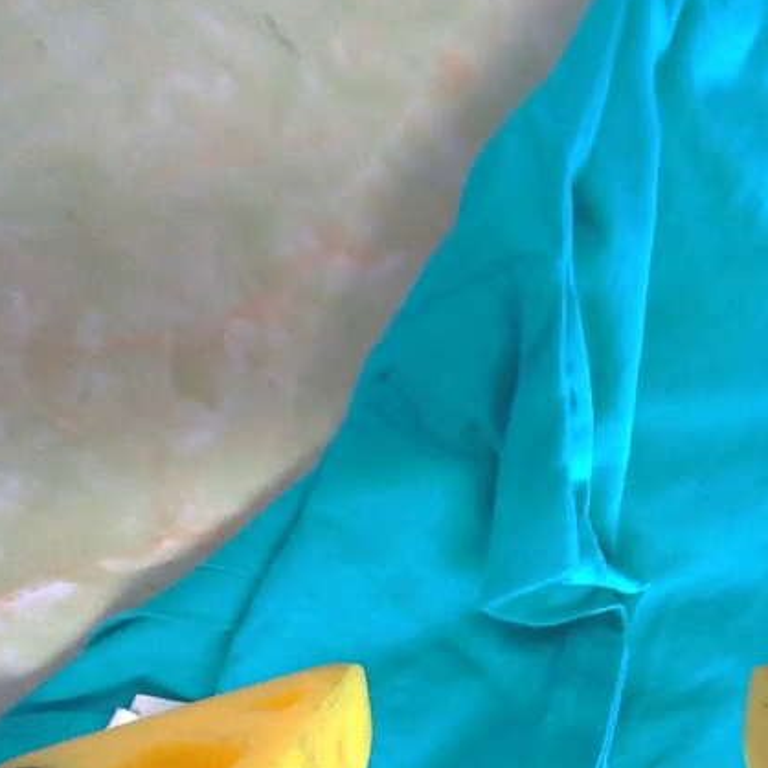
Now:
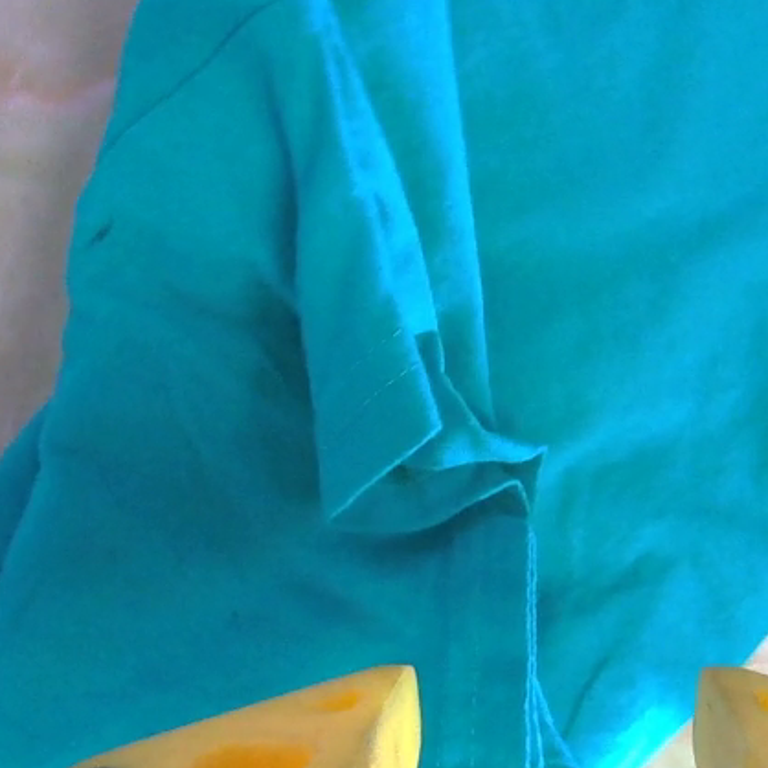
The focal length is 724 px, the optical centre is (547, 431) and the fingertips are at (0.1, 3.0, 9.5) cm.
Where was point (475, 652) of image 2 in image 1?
[567, 723]
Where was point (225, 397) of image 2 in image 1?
[433, 500]
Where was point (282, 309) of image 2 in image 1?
[489, 451]
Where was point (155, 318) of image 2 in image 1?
[402, 437]
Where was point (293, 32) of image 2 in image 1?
[543, 276]
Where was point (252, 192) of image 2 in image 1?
[489, 371]
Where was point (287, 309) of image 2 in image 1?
[492, 452]
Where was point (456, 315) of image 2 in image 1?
[606, 469]
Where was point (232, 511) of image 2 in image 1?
[416, 580]
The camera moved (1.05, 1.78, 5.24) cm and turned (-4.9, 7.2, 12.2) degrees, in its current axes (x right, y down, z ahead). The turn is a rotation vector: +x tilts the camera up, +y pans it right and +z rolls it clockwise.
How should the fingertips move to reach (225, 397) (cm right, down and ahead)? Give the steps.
Match in image 1: (433, 500)
Lens distortion: small
Corrected for the turn = (433, 500) rotated by (4.9, -7.2, -12.2) degrees = (350, 472)
Shift in x = 350 - 225 = 125 px
Pixels from centre = 350 - 547 = -197 px
Depth = (focal length * move right - pixels from centre * move ahead) / shift = (724 * 1.05 - (-197) * 5.24) / 125 = (760.2 - (-1032.28)) / 125 = 1792.48 / 125 = 14.3 cm
Right of the camera = (x - centre x) * depth / focal length = (225 - 547) * 14.3 / 724 = -6.4 cm
Down from the camera = (y - centre y) * depth / focal length = (397 - 431) * 14.3 / 724 = -0.7 cm
From the fingertips = (right, down, depth) - fingertips = (-6.4, -0.7, 14.3) - (0.1, 3.0, 9.5) = (-6.5, -3.7, 4.8) cm
Is that point where the fingertips would close? no
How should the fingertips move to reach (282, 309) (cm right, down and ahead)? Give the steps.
Match in image 1: (489, 451)
Lens distortion: small
Corrected for the turn = (489, 451) rotated by (4.9, -7.2, -12.2) degrees = (396, 411)
Shift in x = 396 - 282 = 114 px
Pixels from centre = 396 - 547 = -151 px
Depth = (focal length * move right - pixels from centre * move ahead) / shift = (724 * 1.05 - (-151) * 5.24) / 114 = (760.2 - (-791.24)) / 114 = 1551.44 / 114 = 13.6 cm
Right of the camera = (x - centre x) * depth / focal length = (282 - 547) * 13.6 / 724 = -5.0 cm
Down from the camera = (y - centre y) * depth / focal length = (309 - 431) * 13.6 / 724 = -2.3 cm
From the fingertips = (right, down, depth) - fingertips = (-5.0, -2.3, 13.6) - (0.1, 3.0, 9.5) = (-5.1, -5.3, 4.1) cm
Is that point where the fingertips would close? no
